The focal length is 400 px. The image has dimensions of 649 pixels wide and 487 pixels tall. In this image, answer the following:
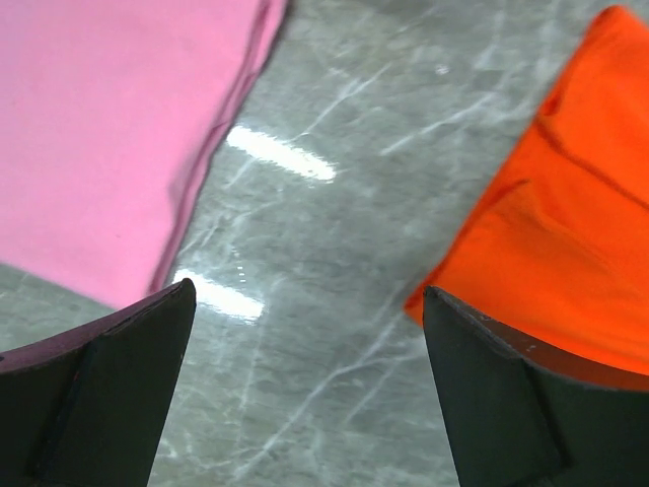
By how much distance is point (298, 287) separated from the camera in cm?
26.6

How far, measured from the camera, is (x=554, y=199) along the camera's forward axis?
26.0cm

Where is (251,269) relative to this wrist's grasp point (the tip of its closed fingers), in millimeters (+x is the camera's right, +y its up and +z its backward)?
(-41, 2, -115)

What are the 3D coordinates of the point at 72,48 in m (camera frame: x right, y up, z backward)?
(-0.144, 0.114, -0.225)

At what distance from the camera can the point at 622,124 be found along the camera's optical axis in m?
0.253

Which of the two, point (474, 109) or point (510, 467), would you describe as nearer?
point (510, 467)

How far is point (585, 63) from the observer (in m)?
0.249

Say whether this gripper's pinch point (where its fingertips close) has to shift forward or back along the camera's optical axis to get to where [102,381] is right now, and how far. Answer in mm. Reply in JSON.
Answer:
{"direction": "back", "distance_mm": 60}

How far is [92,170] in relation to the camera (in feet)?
0.756

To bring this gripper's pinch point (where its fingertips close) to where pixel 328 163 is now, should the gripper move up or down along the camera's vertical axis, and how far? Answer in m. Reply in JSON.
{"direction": "up", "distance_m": 0.071}

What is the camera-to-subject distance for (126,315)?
10.8 cm

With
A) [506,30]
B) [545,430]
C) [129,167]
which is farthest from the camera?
[506,30]

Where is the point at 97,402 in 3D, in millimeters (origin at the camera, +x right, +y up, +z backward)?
(-50, -35, -87)

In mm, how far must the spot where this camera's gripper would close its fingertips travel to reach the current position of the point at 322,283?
117

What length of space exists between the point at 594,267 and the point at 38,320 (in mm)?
378

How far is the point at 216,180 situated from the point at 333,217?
80 mm

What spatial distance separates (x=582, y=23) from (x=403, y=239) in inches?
7.10

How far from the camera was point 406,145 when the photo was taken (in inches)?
10.17

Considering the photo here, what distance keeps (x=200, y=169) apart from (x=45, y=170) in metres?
0.087

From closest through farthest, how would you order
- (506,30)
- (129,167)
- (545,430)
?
(545,430) → (129,167) → (506,30)

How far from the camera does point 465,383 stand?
0.340 ft

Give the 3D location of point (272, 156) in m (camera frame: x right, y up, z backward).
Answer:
(-0.033, 0.058, -0.257)

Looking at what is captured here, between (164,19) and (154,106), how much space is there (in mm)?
49

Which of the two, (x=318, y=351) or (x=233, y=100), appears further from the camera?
(x=318, y=351)

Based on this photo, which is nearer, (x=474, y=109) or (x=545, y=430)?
(x=545, y=430)

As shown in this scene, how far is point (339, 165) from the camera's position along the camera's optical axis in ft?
0.849

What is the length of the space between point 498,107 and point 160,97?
8.29 inches
